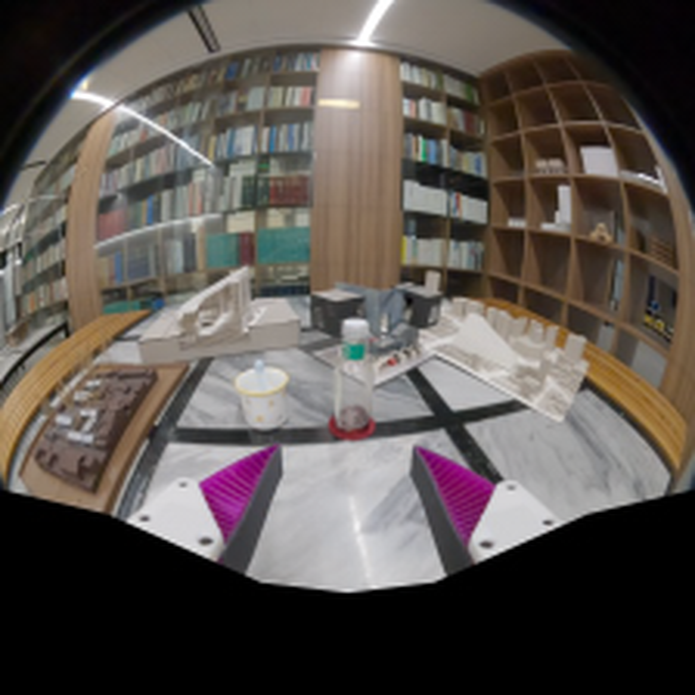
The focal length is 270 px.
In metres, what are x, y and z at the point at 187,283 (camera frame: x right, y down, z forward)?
(-1.421, -0.557, 2.059)

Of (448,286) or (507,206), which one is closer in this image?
(507,206)

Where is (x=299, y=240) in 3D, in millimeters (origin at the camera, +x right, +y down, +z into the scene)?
(-391, -856, 2050)

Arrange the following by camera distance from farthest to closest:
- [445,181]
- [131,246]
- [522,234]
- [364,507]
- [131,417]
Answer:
[445,181]
[522,234]
[131,246]
[131,417]
[364,507]

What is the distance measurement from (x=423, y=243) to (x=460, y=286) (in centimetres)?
88.0

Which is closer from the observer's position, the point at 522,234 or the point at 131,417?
the point at 131,417

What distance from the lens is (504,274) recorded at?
2.311 meters

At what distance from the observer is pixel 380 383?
2.119 ft

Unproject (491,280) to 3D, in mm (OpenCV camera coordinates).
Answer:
(1484, -680, 2465)

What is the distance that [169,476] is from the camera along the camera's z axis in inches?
13.43

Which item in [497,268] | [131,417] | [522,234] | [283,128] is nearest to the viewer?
[131,417]

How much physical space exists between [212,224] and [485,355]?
216.0 cm

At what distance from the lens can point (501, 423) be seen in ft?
1.645

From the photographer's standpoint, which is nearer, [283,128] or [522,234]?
[283,128]

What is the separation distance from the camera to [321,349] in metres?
0.831

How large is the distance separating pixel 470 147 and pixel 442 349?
274.9 centimetres

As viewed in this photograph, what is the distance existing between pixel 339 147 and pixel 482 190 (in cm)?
179.6

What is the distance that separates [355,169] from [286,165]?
0.560 meters

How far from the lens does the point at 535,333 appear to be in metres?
0.826

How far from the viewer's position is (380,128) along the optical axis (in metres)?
1.738

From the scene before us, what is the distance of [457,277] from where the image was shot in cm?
282.1

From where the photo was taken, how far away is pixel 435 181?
2.543 metres

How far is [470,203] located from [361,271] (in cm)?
128.3
